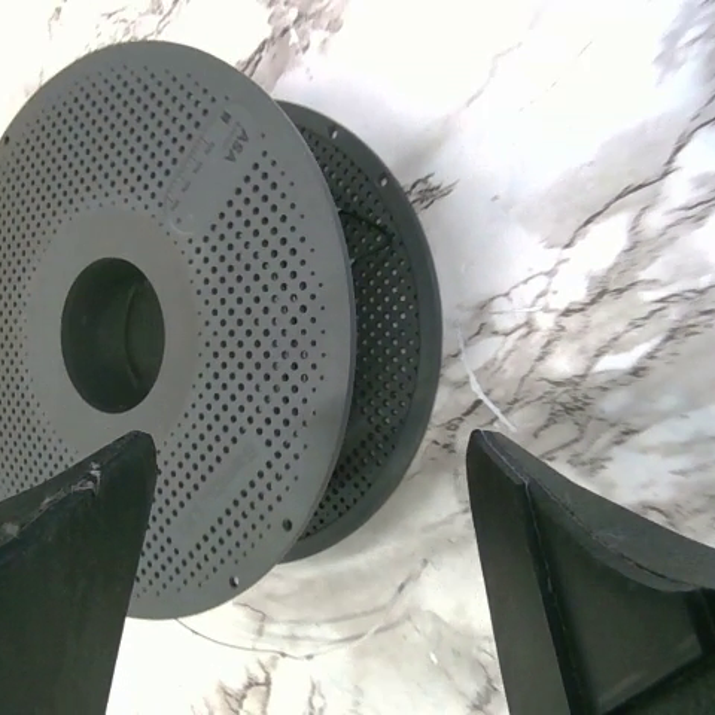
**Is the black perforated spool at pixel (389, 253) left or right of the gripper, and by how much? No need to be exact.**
1 inch right

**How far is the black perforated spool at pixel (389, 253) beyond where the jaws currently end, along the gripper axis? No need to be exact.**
Approximately 4 inches

